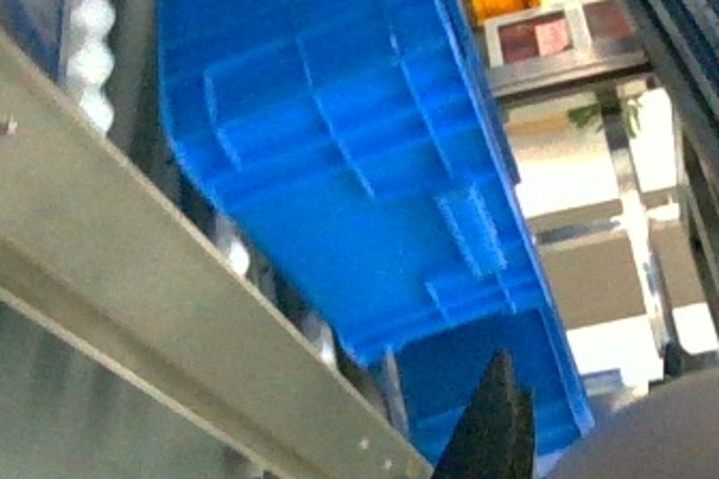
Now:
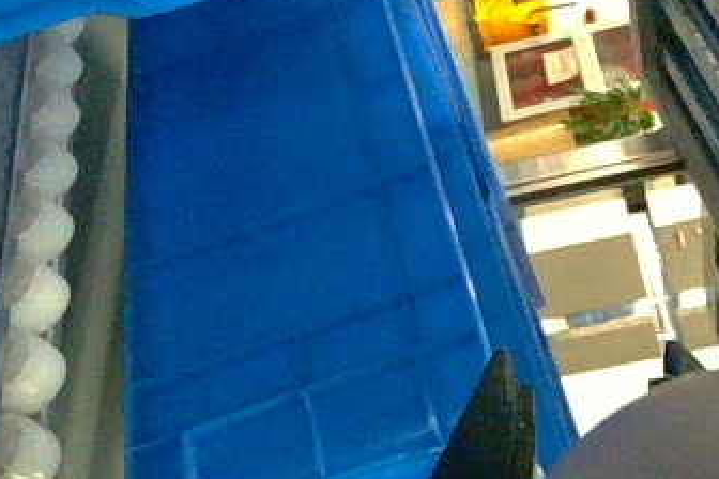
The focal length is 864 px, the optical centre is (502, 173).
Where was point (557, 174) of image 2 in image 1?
[536, 75]
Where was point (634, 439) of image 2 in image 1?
on the gripper
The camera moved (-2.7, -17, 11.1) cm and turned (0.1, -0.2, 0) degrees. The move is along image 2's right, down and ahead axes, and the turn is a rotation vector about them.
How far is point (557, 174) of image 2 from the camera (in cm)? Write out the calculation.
In image 1: (536, 75)
Lens distortion: small
With the camera's turn undone = (536, 75) rotated by (-0.1, 0.2, 0) degrees = (539, 77)
Parallax in y = 77 - 174 = -97 px
Pixels from centre = 77 - 173 = -96 px
Depth = (focal length · move down - pixels from centre · move ahead) / parallax = (864 · (-17) - (-96) · 11.1) / (-97) = (-14688 - (-1065.6)) / (-97) = -13622.4 / (-97) = 140.4 cm
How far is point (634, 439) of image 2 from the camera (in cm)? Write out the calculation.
In image 1: it moves with the camera, so can't triangulate
Depth ≈ 8.1 cm
